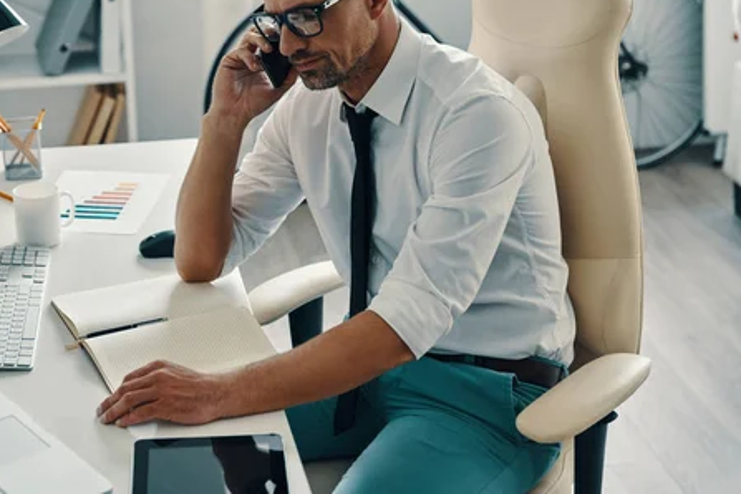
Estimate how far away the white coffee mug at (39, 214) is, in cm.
201.4
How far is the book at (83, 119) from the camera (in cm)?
385.4
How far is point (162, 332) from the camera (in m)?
1.742
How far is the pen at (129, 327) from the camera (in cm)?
175.3
